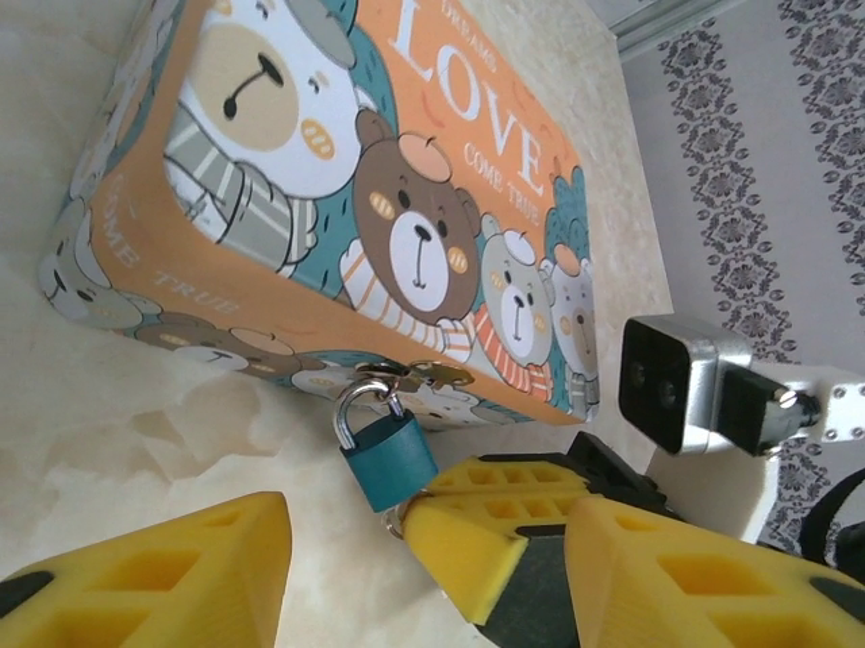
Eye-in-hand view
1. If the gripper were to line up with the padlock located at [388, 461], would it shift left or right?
Easy: left.
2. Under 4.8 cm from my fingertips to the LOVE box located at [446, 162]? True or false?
false
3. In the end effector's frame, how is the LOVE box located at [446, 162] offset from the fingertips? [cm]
It's 0.5 cm right, 4.8 cm up and 8.9 cm forward in the gripper's frame.
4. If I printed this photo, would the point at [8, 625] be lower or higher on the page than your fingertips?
In the photo, the point at [8, 625] appears lower than the fingertips.
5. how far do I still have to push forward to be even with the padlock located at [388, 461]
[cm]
Close to 5.6 cm.
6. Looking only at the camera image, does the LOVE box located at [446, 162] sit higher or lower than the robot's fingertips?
In the camera image, the LOVE box located at [446, 162] appears higher than the robot's fingertips.
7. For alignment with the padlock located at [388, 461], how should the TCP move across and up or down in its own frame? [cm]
To center the padlock located at [388, 461] on the tool axis, the gripper moves 1.2 cm left and 3.4 cm down.
